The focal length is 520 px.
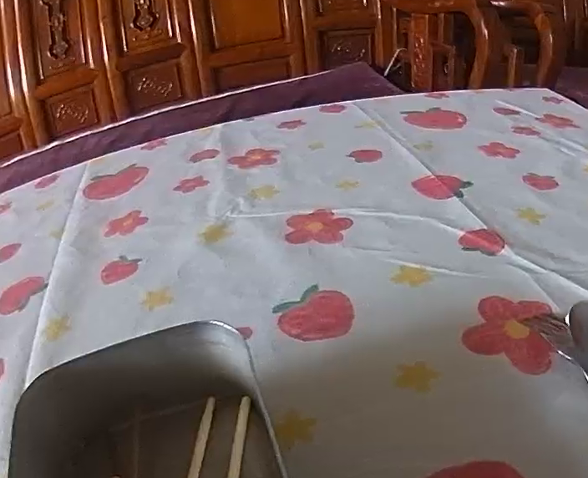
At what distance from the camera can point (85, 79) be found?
1.194 m

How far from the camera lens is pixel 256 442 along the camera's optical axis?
245mm

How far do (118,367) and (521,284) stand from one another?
260 mm

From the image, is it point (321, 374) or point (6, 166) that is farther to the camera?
point (6, 166)

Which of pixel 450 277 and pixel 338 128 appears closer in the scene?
pixel 450 277

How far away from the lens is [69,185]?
1.960 feet

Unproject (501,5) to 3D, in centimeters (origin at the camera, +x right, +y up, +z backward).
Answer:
(35.9, 47.0, -86.0)

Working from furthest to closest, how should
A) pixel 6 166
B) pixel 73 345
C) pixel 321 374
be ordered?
1. pixel 6 166
2. pixel 73 345
3. pixel 321 374

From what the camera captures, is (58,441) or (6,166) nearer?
(58,441)

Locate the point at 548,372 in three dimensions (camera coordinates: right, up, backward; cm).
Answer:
(14.3, -7.2, -25.7)

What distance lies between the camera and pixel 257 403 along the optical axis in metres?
0.263

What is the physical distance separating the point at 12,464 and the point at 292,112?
0.570 metres

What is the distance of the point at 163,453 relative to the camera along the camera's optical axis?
24.6 cm

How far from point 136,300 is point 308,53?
1048 mm

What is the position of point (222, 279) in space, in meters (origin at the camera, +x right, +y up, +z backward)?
(-0.052, -0.028, -0.373)

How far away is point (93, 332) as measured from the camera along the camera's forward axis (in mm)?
345

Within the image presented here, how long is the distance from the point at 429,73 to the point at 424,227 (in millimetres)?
719

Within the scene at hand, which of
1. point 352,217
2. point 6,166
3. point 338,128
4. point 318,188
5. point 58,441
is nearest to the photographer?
point 58,441

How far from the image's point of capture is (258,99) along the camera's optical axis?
1133 mm

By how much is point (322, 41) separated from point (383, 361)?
3.751 ft

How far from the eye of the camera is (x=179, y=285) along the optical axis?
1.230 ft

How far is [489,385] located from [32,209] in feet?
1.754

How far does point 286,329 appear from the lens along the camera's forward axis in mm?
317
